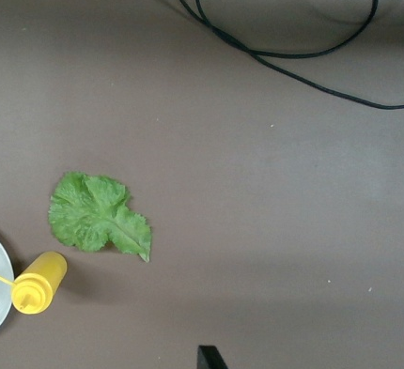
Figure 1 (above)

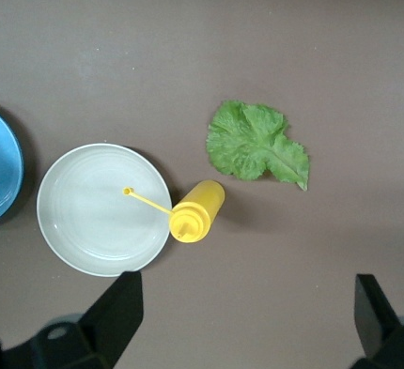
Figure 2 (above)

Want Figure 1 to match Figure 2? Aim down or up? down
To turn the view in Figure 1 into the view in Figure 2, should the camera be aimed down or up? down
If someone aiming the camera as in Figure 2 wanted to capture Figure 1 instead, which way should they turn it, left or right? right
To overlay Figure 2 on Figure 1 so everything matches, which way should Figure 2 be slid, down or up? down
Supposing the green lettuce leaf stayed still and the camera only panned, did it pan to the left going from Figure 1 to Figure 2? yes
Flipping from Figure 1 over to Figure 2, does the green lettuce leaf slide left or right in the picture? right
